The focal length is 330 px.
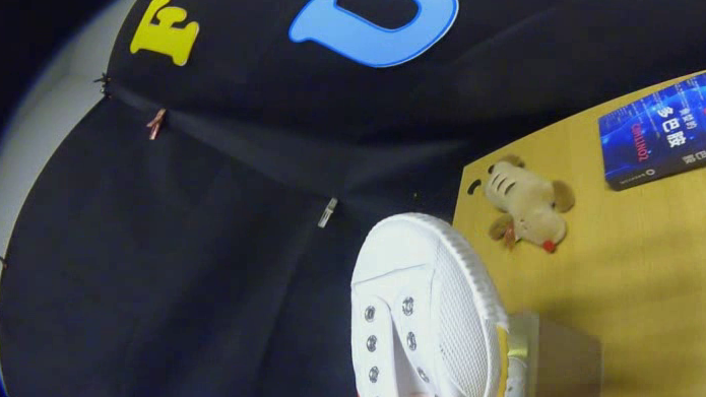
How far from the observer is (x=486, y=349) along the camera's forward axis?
11.4cm

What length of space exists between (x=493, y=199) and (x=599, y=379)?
44.3cm

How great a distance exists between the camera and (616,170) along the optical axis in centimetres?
39.0

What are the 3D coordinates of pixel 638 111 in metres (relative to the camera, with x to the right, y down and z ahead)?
(0.442, -0.210, 0.397)

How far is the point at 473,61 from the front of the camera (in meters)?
0.660

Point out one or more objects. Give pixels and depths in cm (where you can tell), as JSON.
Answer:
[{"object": "blue hardcover book", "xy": [680, 128], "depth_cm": 29.7}, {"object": "white canvas lace-up shoe", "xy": [428, 323]}, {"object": "small beige plush animal toy", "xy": [531, 203], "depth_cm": 50.1}]

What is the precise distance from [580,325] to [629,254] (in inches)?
5.44

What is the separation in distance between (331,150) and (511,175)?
2.126 ft

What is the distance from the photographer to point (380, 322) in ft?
0.506

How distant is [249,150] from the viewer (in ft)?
3.756

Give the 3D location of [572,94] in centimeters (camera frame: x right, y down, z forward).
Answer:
(45.3, -30.4, 60.9)

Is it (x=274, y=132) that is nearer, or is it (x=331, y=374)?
(x=331, y=374)

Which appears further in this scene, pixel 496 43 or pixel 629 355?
pixel 496 43

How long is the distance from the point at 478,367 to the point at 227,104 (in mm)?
1151

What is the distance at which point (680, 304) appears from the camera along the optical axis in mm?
226

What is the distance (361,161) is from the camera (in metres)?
1.104

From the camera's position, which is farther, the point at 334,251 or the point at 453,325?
the point at 334,251

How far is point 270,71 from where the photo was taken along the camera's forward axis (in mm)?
877
